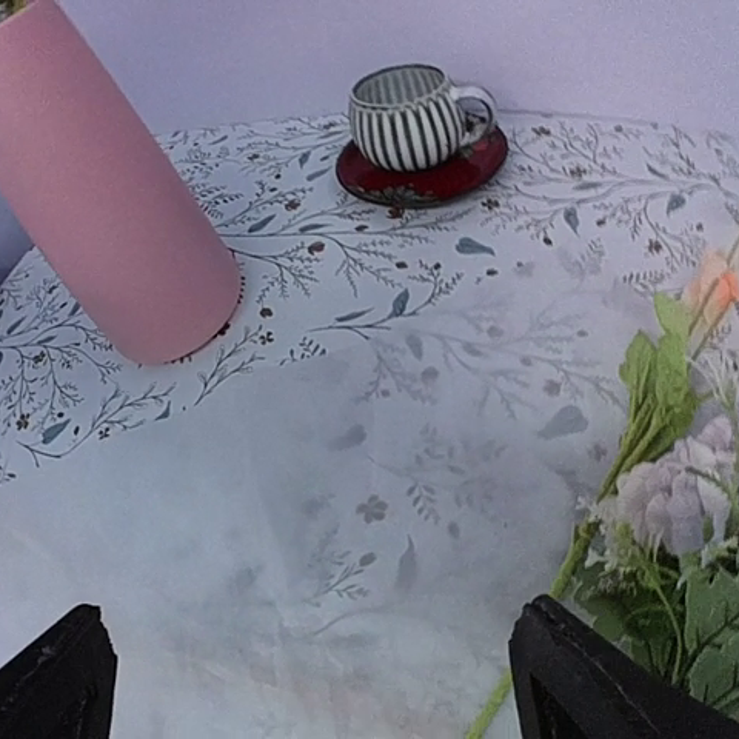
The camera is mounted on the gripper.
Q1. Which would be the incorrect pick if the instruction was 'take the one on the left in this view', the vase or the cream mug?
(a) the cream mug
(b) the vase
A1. (a) the cream mug

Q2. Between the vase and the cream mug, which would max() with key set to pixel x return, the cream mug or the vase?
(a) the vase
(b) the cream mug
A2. (b) the cream mug

